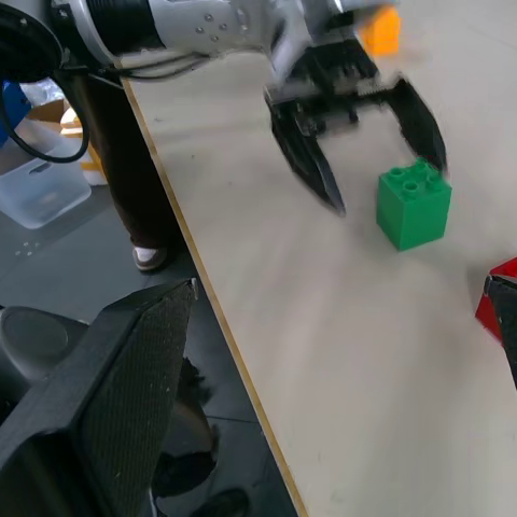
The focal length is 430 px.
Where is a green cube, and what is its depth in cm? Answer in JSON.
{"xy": [414, 196], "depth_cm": 24.2}
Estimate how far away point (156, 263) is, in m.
1.336
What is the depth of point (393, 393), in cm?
20.4
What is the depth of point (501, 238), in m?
0.271
